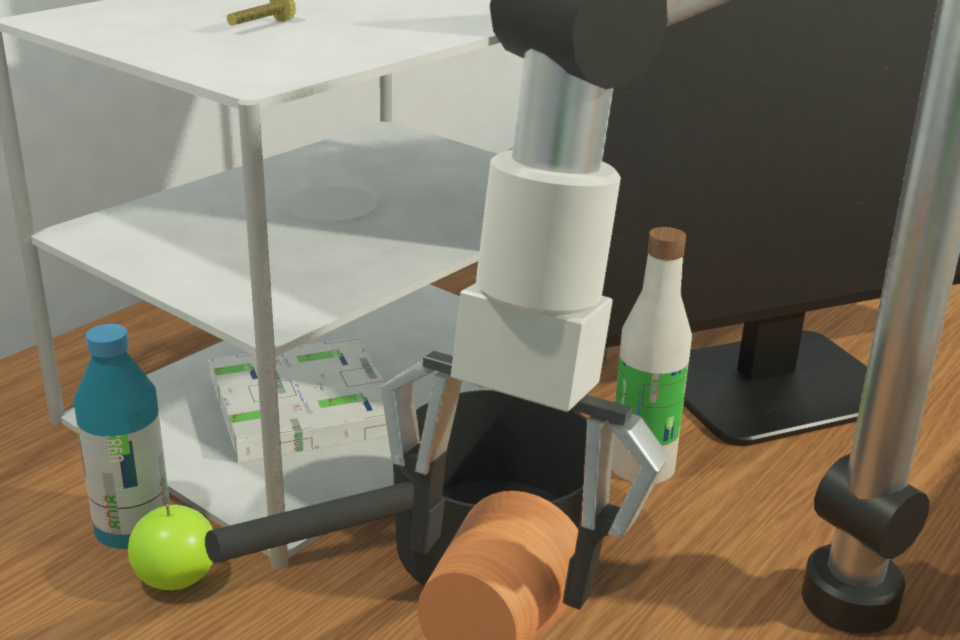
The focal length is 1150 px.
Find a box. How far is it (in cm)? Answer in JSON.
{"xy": [309, 397], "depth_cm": 109.6}
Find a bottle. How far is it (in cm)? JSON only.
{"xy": [655, 353], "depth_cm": 97.6}
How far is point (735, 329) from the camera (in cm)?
130.8
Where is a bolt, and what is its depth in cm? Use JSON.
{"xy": [273, 8], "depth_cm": 93.0}
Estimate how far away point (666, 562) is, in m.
0.942
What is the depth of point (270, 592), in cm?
89.7
